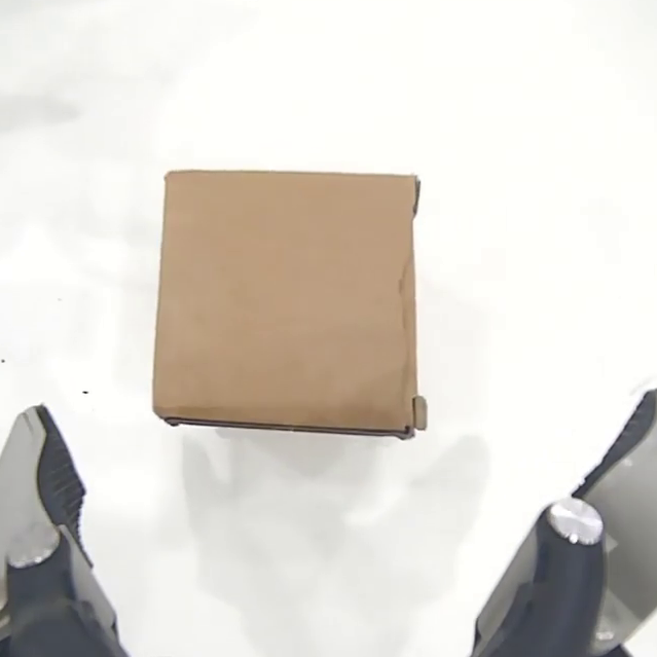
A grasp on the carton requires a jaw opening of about 8cm.
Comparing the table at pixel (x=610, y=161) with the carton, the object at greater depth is the table.
